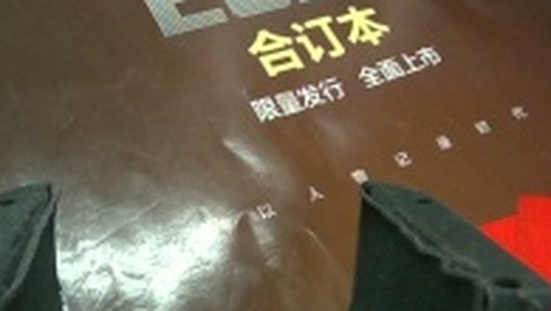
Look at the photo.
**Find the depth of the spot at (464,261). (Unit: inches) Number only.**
3.1

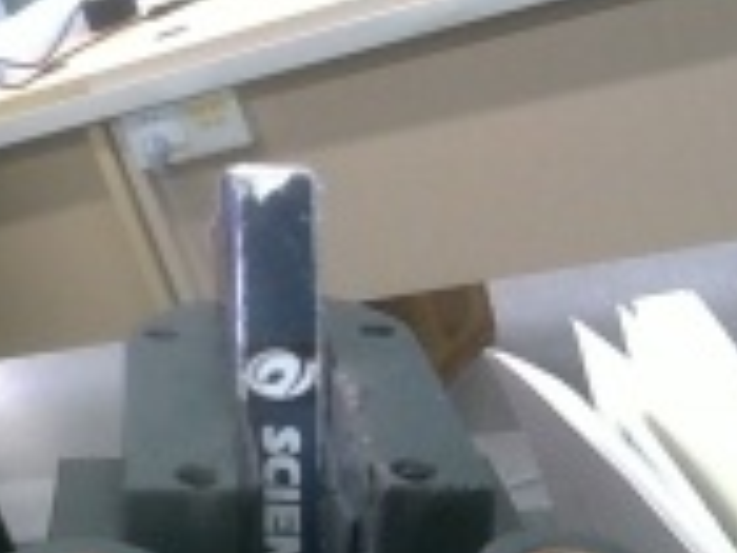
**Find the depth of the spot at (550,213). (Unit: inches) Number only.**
58.1

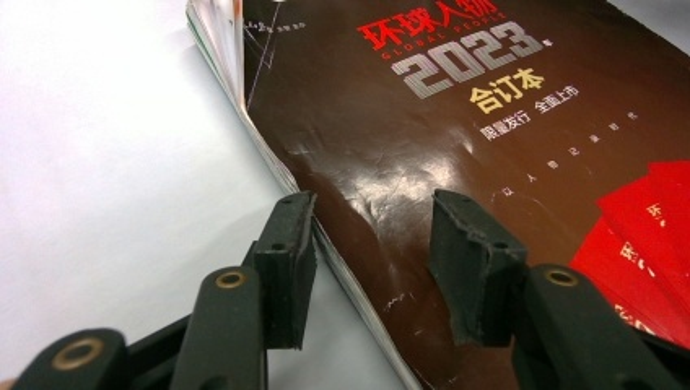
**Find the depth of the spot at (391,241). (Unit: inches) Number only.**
4.0

